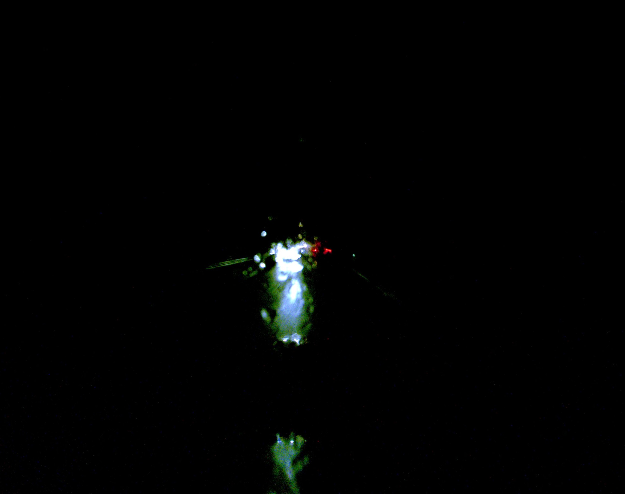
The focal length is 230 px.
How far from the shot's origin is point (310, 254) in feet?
102

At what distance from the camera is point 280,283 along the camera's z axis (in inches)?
376

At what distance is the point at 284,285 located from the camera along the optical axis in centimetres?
871

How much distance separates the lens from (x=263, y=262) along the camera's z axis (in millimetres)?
22697

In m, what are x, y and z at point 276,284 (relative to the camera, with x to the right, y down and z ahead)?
(-1.57, 1.50, 9.21)

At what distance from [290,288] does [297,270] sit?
6.23 metres

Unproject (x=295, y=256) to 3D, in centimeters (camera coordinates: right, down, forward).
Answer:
(-232, 117, 2585)

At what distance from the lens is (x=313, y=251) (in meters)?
31.3

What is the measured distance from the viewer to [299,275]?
11.8 meters

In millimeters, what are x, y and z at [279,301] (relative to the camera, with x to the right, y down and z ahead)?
(-1030, 1527, 6483)

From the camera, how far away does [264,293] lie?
7.35m

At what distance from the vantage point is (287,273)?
12.3 m

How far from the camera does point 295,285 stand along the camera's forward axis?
8.83m

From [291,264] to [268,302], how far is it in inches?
757
